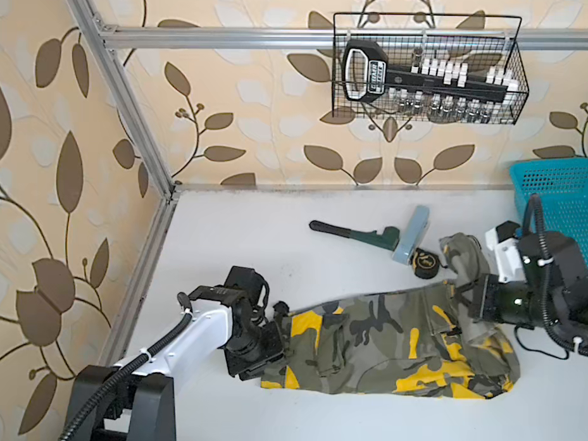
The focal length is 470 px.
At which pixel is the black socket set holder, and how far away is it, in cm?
(367, 75), 86.6 cm
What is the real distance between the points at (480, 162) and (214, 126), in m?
0.670
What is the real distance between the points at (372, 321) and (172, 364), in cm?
49.9
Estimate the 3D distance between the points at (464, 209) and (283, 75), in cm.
54.7
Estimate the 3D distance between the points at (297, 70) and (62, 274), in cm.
61.5
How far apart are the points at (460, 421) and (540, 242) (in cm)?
48.0
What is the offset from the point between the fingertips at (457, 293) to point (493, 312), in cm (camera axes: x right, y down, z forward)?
2.9, 1.5, -9.8
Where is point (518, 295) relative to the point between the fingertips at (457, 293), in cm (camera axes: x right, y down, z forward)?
5.3, -1.2, -12.7
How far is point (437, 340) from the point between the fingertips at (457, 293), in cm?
23.0
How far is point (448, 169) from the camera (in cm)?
122.0
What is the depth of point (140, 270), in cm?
112.6
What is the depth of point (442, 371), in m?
0.875
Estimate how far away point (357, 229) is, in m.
1.132
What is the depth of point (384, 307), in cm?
96.3
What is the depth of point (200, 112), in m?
1.091
